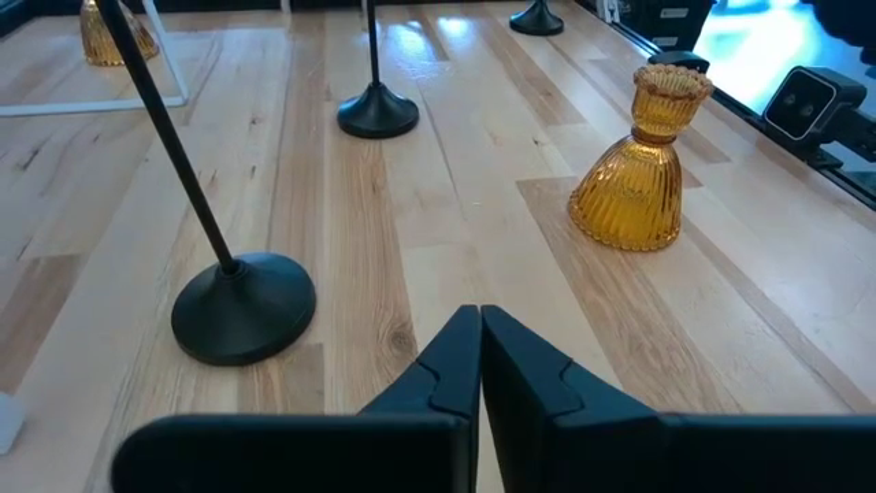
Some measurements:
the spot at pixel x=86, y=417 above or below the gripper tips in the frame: below
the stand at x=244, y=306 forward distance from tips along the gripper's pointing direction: 95mm
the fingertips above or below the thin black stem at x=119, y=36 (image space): below
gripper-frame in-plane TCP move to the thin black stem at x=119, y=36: left 113mm; up 72mm
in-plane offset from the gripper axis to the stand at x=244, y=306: left 106mm; down 43mm
